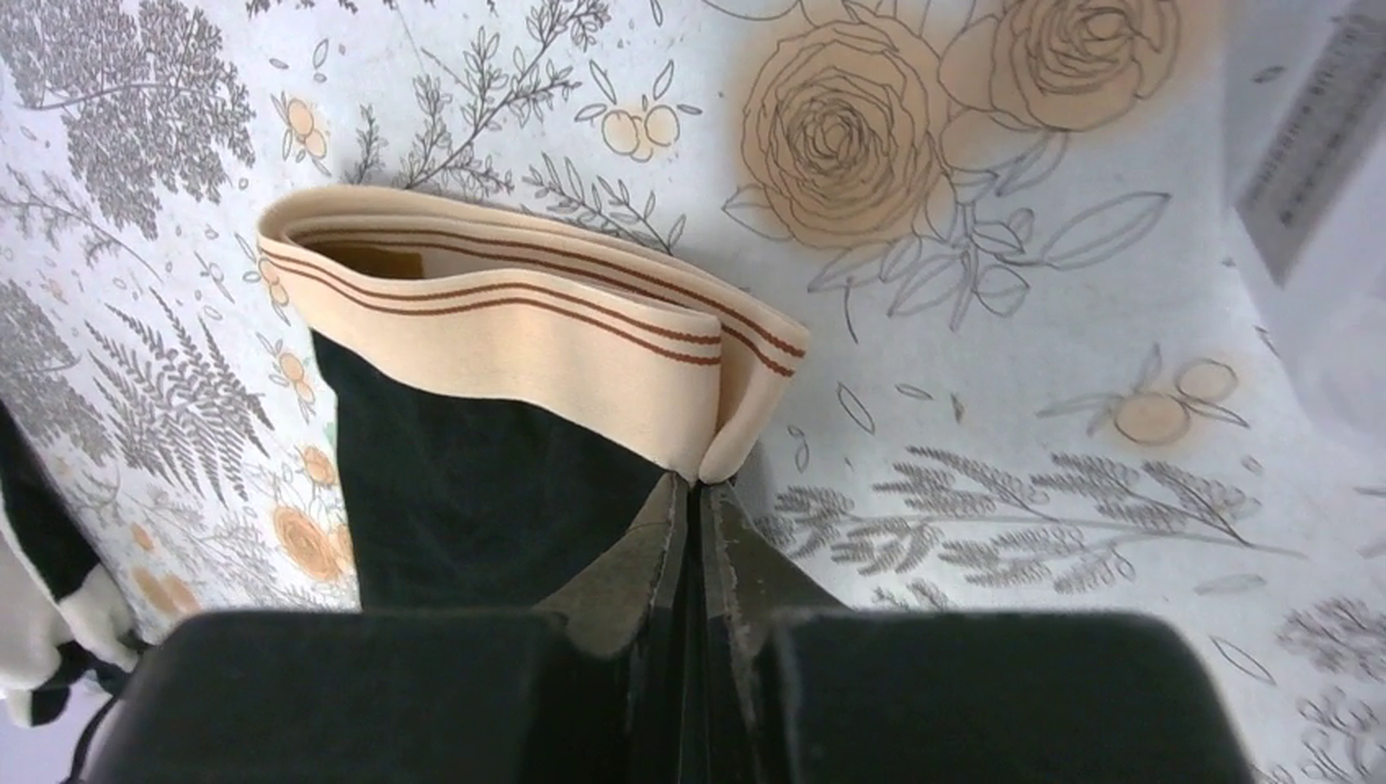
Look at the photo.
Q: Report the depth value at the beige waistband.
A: approx. 15.8 centimeters
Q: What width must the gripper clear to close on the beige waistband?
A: approx. 4.5 centimeters
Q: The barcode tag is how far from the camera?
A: approx. 8.1 centimeters
